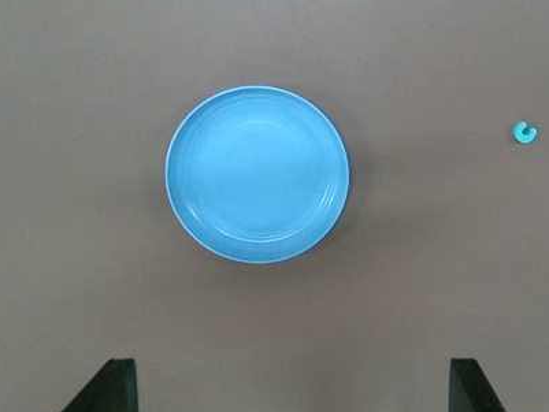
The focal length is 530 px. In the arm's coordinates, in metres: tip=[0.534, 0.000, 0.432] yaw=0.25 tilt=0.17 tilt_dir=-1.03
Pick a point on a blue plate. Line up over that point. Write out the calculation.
Blue plate: pixel (256, 156)
Where the gripper would land: (299, 128)
Offset right in the picture: about -0.048 m
Offset up in the picture: about -0.031 m
Picture right, in the arm's axes = (cos(yaw), sin(yaw)) = (cos(0.25), sin(0.25)) = (0.969, 0.247)
Picture up, in the arm's axes = (-sin(yaw), cos(yaw)) = (-0.247, 0.969)
Move = offset right * picture right + offset up * picture up = -0.048 * (0.969, 0.247) + (-0.031) * (-0.247, 0.969) = (-0.039, -0.042) m
New position = tip + move = (0.534, 0.000) + (-0.039, -0.042) = (0.495, -0.042) m
Length of the move = sqrt((-0.039)^2 + (-0.042)^2) = 0.057 m
Lined up before moving (within 0.02 m)? 0.057 >= 0.02, so no
